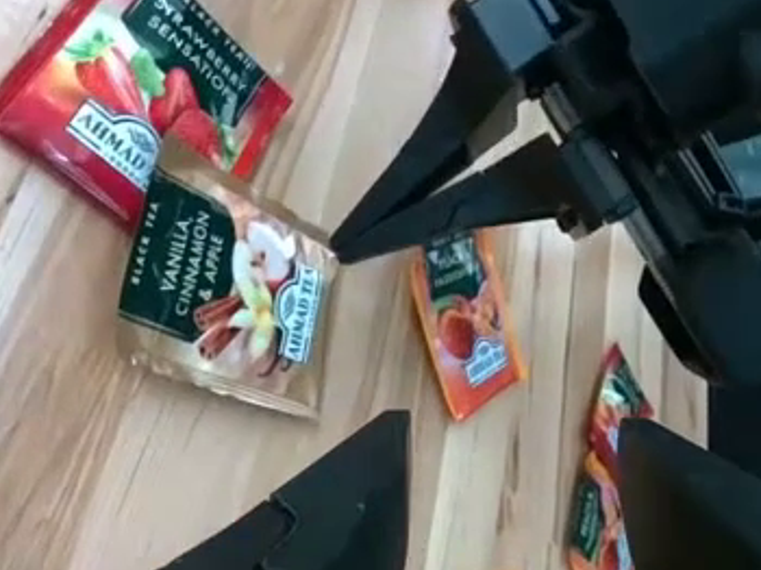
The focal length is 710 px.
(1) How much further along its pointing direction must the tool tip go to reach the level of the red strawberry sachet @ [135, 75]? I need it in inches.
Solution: 4.3 inches in the pointing direction.
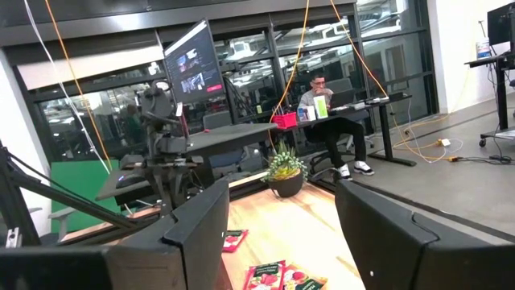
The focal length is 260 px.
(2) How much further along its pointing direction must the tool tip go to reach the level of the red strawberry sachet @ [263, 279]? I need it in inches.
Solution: 8.0 inches in the pointing direction.
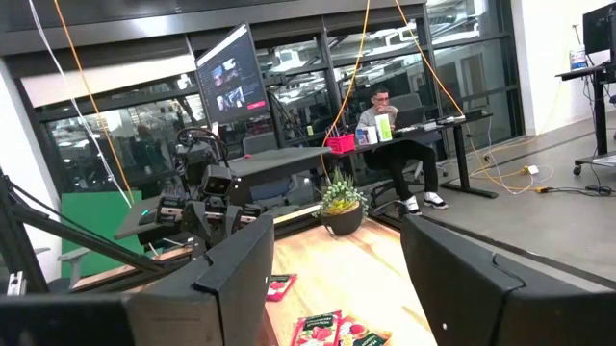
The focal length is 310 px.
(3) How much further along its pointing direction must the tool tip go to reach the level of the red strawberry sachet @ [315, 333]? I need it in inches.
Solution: 8.0 inches in the pointing direction.
